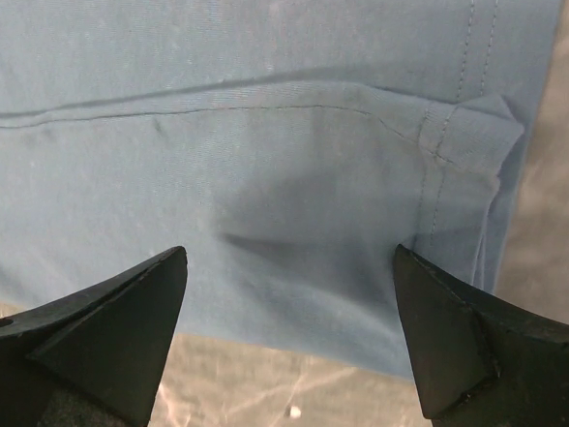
How much distance separates the camera from pixel 470,231? Roughly is fine. Write numbers in words.
Answer: Five inches.
How much distance separates the camera from pixel 554,332? Roughly is fine. Write numbers in words.
Answer: Three inches.
How much distance separates the camera from pixel 400,253? Roughly is fine. Write numbers in words.
Answer: Five inches.
How much distance separates the camera from pixel 546,327? Roughly is fine. Write numbers in words.
Answer: Three inches.
How much distance separates the camera from pixel 157,189? Roughly is fine. Write numbers in words.
Answer: Seven inches.
